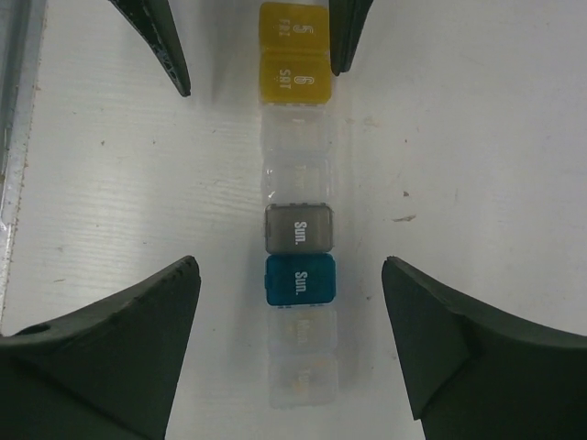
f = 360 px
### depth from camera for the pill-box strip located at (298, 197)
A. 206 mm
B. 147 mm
A

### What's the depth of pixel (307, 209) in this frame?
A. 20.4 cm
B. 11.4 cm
A

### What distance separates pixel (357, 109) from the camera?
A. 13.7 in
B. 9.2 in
B

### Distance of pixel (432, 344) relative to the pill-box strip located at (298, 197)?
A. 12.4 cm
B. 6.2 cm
A

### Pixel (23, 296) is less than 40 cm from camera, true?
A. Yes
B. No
A

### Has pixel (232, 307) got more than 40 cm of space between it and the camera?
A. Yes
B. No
B

